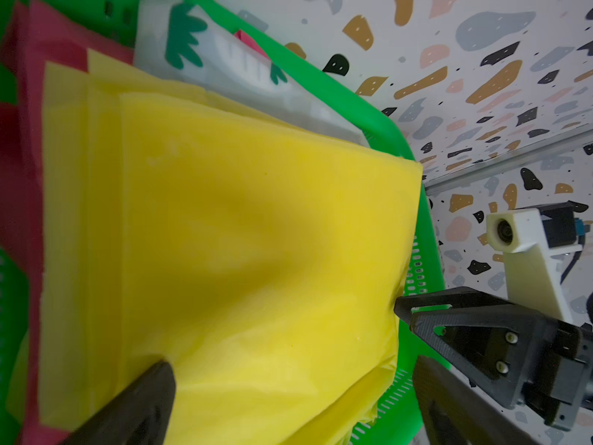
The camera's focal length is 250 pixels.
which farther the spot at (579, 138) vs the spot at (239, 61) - The spot at (579, 138).
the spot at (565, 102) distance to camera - 35.2 centimeters.
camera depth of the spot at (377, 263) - 18.5 centimeters.
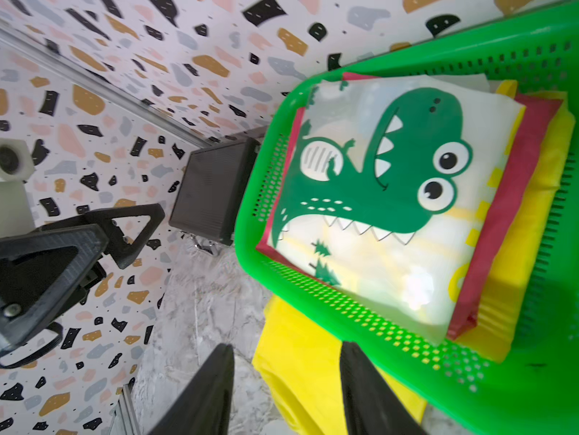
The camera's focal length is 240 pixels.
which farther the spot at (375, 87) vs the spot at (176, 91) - The spot at (176, 91).
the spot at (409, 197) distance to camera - 20.1 centimeters.
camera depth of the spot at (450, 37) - 21.6 centimeters.
